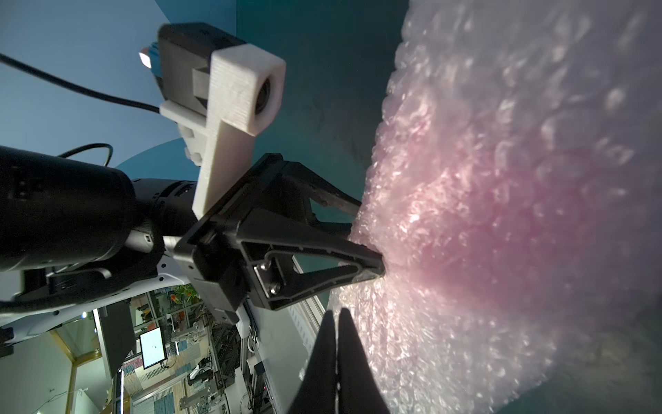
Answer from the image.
(1) How far is the point at x=221, y=204 from me, looking through this camera? Tell me briefly.
Solution: Estimated at 5.5 inches.
(2) In this picture, how far from the camera is the point at x=381, y=259? Tell me briefly.
Solution: Maybe 5.3 inches.
(3) Find the difference in distance from the camera, the point at x=384, y=359 versus the point at x=217, y=164. Tell me briefly.
Solution: 1.3 inches behind.
